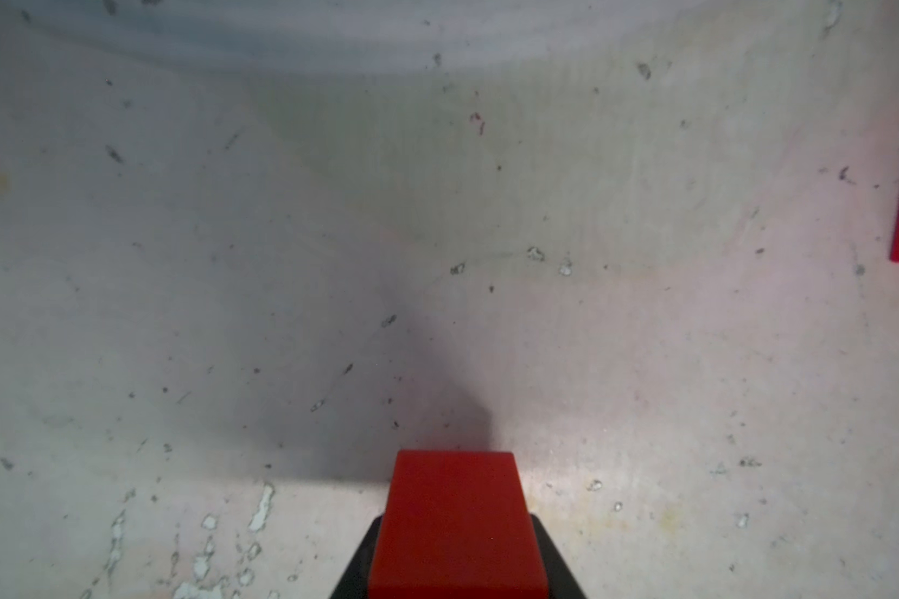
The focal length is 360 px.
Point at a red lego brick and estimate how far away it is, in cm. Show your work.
Position in the image: (457, 562)
Edges: (379, 533), (534, 533)
Span in the image = 534 - 379 = 155 px
Real span ~ 3.2 cm
Depth = focal length * real span / span in the image = 360 * 3.2 / 155 = 7.4 cm
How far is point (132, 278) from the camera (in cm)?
9.3
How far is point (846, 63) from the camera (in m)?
0.091
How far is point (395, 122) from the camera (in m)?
0.089
